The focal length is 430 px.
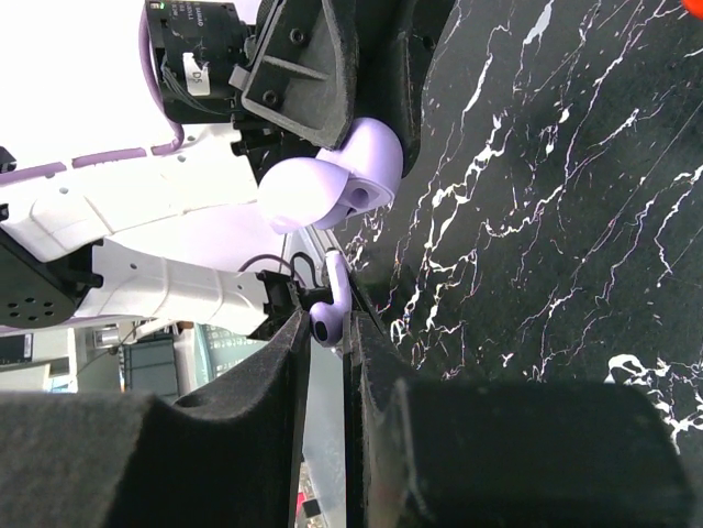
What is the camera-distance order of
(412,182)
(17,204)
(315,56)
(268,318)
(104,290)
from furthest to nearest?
(268,318), (412,182), (104,290), (17,204), (315,56)

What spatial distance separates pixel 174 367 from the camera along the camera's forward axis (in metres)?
2.663

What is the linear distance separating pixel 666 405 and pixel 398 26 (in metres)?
0.245

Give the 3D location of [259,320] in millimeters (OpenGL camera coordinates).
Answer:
(-109, -62, -508)

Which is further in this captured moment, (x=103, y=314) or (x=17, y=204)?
(x=103, y=314)

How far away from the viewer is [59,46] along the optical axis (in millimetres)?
546

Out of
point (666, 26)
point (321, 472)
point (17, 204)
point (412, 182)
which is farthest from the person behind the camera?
point (321, 472)

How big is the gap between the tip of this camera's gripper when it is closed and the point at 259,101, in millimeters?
114

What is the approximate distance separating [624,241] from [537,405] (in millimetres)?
265

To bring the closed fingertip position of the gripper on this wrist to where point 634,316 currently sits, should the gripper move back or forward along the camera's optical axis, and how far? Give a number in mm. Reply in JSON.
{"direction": "forward", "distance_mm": 101}

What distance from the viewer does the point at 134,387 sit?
99.41 inches

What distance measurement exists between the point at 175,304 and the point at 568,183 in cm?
37.2

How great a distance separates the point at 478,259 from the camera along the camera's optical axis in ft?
1.210

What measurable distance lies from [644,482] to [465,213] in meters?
0.365

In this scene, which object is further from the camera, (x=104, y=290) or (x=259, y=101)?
(x=104, y=290)

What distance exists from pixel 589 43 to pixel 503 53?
74 mm

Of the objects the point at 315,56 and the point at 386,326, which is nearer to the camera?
the point at 315,56

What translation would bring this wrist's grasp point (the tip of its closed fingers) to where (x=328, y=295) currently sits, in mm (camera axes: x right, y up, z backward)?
(-25, -22, -464)

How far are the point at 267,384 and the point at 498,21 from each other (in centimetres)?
35.1

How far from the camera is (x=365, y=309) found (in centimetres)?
57.6

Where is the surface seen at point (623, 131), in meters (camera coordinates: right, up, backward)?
(0.158, 0.079, -0.249)

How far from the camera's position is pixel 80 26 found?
53.9 cm

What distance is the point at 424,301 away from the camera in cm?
44.8

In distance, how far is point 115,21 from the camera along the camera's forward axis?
21.57 inches

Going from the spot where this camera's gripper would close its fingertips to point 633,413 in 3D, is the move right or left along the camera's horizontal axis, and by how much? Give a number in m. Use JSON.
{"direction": "right", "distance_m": 0.030}

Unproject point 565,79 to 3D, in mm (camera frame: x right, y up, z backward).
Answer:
(140, 123, -281)

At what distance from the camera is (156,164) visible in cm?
31.0
